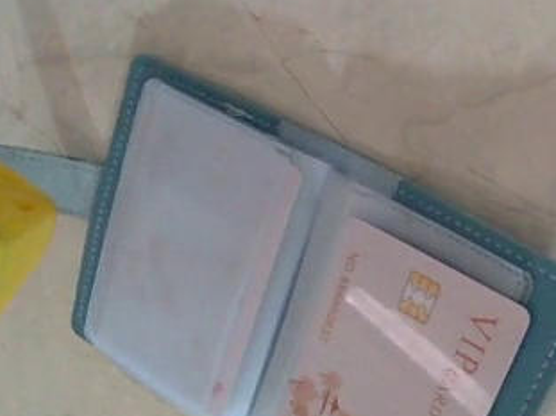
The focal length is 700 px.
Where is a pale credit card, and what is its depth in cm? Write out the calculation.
Location: (412, 347)
Endpoints: (304, 341), (489, 409)
Apparent span = √((489 - 304)² + (409 - 341)²) = 197 px
Physical span ≈ 5.4 cm
Distance from the camera = focal length × physical span / apparent span = 700 × 5.4 / 197 = 19.2 cm
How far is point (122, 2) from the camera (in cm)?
22.6
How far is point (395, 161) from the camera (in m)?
0.191
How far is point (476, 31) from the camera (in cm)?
17.6
